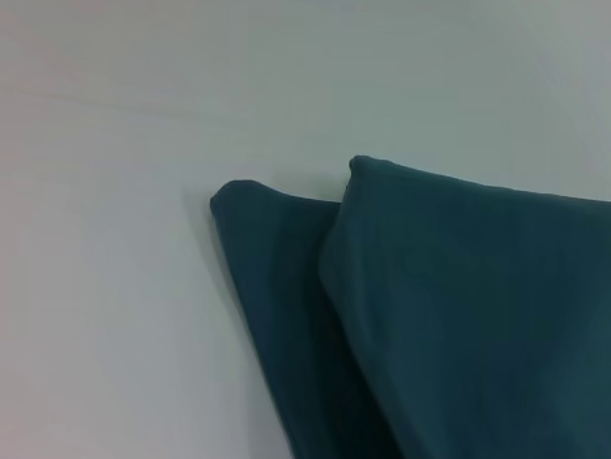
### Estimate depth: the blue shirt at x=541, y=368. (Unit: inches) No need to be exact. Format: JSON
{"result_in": 12}

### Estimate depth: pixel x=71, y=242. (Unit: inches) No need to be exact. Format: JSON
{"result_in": 11}

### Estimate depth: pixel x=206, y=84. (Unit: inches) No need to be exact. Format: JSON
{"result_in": 15}

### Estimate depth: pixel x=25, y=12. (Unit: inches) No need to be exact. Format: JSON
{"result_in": 15}

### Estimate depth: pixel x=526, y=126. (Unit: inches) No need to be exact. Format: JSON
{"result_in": 19}

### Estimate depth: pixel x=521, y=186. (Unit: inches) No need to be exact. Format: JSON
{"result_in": 16}

